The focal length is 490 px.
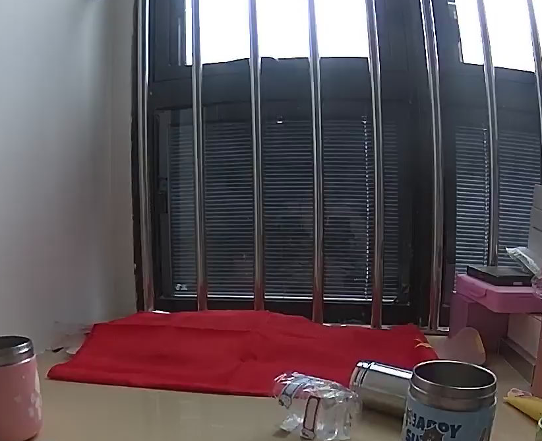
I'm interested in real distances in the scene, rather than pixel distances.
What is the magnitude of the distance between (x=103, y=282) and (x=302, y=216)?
51.3cm

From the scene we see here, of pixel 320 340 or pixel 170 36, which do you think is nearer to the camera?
pixel 320 340

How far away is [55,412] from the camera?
0.573m

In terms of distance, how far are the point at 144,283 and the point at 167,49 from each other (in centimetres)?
60.1

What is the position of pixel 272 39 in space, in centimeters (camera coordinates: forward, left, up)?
(113.8, -1.1, 44.2)

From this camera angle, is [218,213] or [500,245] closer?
[500,245]

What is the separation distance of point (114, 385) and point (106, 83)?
2.684 feet

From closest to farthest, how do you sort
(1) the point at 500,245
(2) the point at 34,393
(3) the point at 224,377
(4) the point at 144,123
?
(2) the point at 34,393 < (3) the point at 224,377 < (1) the point at 500,245 < (4) the point at 144,123

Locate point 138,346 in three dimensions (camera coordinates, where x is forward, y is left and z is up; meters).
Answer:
(0.814, 0.232, -0.216)

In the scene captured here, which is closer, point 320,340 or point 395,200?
point 320,340

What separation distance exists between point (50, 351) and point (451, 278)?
886 millimetres

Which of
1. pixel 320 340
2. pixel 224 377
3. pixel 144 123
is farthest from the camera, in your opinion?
pixel 144 123

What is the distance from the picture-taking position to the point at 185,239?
118.7 centimetres

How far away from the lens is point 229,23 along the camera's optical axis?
114.5cm

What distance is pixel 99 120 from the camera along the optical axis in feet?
3.809

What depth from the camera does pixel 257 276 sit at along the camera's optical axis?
1.078 metres

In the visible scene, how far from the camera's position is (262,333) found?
0.843 meters

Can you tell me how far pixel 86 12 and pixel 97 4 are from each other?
0.229 ft

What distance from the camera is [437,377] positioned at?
41.7 cm

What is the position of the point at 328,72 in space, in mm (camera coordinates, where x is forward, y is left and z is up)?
(1108, -135, 350)

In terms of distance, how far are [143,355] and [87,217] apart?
1.454 ft

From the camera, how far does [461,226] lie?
1.096 metres

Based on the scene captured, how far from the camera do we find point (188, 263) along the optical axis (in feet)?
3.889
